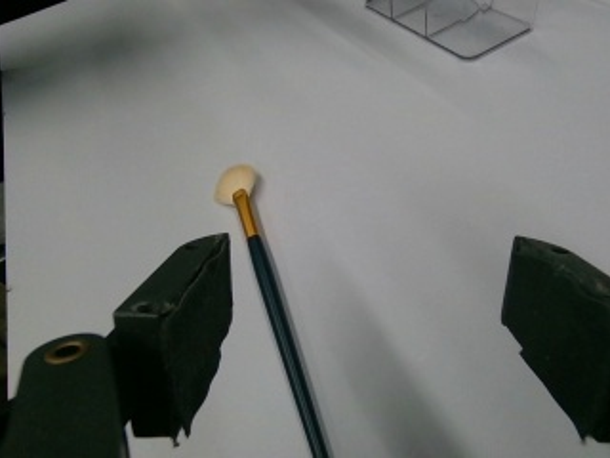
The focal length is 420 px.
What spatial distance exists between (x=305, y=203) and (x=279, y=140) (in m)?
0.057

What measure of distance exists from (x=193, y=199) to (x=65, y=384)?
0.614ft

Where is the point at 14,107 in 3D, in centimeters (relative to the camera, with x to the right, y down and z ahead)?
(-24.3, -10.2, 35.9)

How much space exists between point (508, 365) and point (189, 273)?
122 mm

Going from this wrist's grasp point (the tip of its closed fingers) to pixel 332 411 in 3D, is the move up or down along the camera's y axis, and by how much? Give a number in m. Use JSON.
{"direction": "down", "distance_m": 0.060}

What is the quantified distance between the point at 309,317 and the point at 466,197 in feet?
0.308

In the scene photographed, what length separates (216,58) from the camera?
337 millimetres

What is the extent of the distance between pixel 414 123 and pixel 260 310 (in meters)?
0.137

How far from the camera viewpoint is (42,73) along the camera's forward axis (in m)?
0.387

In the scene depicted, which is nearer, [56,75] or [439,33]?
[439,33]

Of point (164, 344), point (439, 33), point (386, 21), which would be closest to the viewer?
point (164, 344)

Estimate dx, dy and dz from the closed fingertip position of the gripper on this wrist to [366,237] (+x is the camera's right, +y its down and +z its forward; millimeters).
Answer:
(14, -2, 83)

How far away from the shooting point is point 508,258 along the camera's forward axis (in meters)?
0.171

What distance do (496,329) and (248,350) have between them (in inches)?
3.90

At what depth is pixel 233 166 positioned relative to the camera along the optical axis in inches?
9.33

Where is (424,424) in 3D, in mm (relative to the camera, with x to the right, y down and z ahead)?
(41, 67, 140)

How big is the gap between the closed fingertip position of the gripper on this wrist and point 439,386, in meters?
0.070

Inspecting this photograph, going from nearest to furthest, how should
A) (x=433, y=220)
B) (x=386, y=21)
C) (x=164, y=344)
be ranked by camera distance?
(x=164, y=344)
(x=433, y=220)
(x=386, y=21)

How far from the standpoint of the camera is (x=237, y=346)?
0.176 m

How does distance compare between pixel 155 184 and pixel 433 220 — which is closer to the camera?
pixel 433 220

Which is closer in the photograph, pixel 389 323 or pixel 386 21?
pixel 389 323

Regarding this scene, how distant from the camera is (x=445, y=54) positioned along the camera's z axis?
0.271 metres

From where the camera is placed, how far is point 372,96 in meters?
0.261

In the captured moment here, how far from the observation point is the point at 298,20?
349mm

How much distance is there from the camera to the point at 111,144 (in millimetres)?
294

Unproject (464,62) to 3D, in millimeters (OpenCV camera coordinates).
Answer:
(103, -108, 262)

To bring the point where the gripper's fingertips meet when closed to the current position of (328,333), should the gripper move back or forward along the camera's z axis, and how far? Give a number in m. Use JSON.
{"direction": "forward", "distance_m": 0.058}
